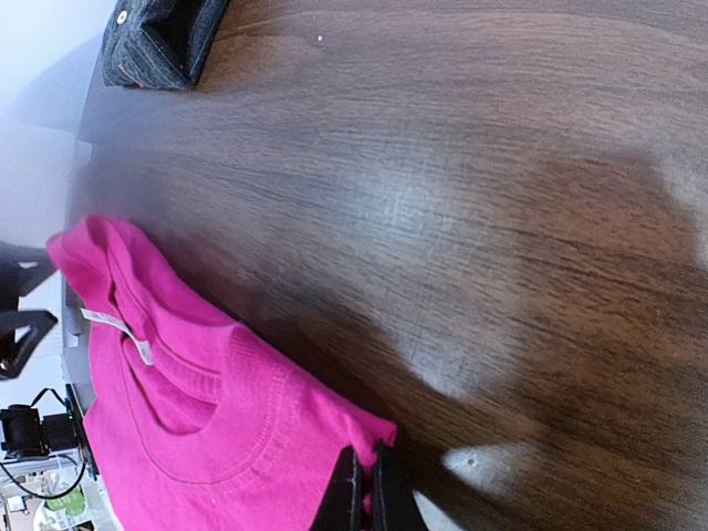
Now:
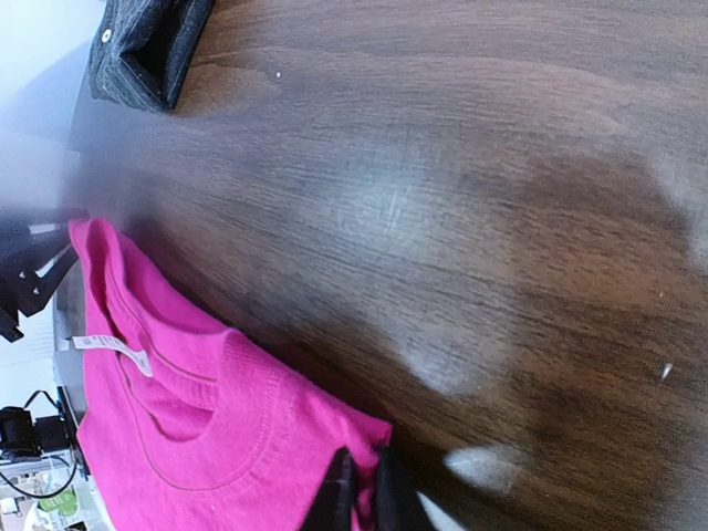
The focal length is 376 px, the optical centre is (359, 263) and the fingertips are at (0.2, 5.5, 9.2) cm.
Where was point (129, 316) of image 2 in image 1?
[136, 306]
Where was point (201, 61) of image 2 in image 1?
[228, 34]
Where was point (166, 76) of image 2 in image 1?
[189, 51]
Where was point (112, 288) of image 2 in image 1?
[118, 278]
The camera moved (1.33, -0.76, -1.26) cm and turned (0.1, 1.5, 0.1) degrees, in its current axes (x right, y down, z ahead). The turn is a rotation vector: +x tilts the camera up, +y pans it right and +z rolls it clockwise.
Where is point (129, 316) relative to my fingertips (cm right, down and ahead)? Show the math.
In image 1: (136, 306)
Lens distortion: too large to triangulate
Depth by eye ~ 16.1 cm
Right of the camera ~ -11.4 cm
Down from the camera ~ 2.7 cm
Offset = (right, down, depth) - fingertips = (-11.4, 2.7, 16.1) - (0.2, 5.5, 9.2) = (-11.6, -2.8, 6.9) cm
Between the fingers? no
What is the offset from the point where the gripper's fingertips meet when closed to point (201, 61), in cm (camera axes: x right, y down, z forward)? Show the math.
In image 1: (228, 34)
Lens distortion: too large to triangulate
Depth by eye ~ 16.8 cm
Right of the camera ~ -8.4 cm
Down from the camera ~ -10.8 cm
Offset = (right, down, depth) - fingertips = (-8.4, -10.8, 16.8) - (0.2, 5.5, 9.2) = (-8.6, -16.3, 7.6) cm
Between the fingers? no
